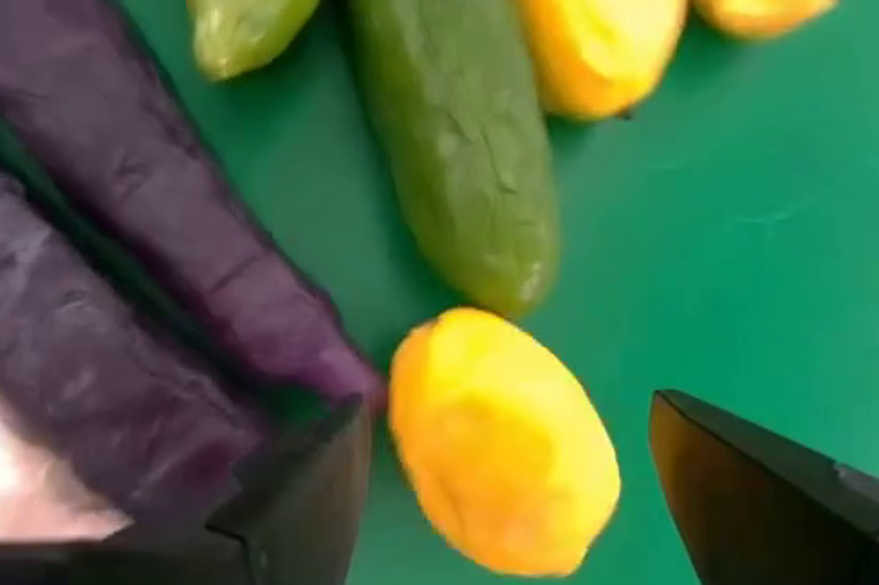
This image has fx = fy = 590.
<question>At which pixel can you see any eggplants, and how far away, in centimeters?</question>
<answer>x=83, y=325, 12.4 centimetres</answer>
